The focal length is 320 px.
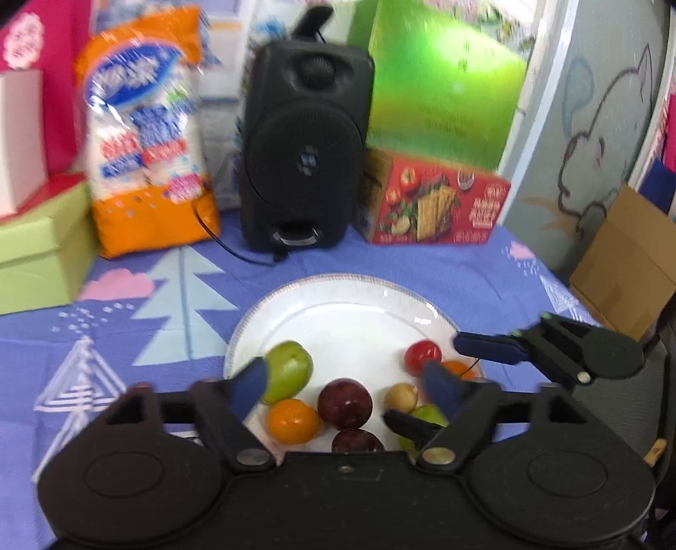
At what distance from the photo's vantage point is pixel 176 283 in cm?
27.1

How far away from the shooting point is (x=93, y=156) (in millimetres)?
209

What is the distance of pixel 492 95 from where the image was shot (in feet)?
1.17

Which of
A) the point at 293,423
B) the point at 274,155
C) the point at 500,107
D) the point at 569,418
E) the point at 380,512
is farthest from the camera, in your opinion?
the point at 500,107

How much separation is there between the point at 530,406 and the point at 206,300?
10.33 inches

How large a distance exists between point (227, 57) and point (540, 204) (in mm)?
751

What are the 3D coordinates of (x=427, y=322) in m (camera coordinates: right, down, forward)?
(0.074, 0.030, 0.279)

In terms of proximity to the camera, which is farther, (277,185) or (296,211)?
(296,211)

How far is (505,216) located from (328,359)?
0.59 m

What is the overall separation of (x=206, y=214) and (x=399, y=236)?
0.23 metres

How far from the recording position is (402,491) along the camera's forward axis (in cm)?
5.0

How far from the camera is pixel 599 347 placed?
0.14m

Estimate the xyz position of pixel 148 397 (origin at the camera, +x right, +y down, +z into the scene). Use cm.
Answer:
(-5.9, 3.2, 7.6)

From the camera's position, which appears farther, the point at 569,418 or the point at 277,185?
the point at 277,185

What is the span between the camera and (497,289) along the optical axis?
375 mm

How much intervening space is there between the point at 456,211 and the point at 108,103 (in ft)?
1.41

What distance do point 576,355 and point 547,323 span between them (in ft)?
0.10

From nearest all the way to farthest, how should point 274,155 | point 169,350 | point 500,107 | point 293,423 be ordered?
1. point 293,423
2. point 169,350
3. point 274,155
4. point 500,107

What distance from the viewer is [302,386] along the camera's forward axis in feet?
0.68

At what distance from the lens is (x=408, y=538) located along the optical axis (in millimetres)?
39

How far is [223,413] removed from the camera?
76 millimetres

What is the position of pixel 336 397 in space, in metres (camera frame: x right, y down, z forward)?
(-0.006, 0.067, 0.190)

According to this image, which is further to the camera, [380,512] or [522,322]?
[522,322]
